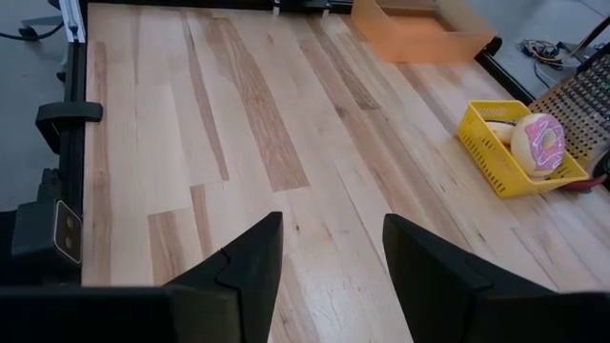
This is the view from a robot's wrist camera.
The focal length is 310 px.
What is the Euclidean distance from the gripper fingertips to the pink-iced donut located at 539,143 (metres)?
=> 0.404
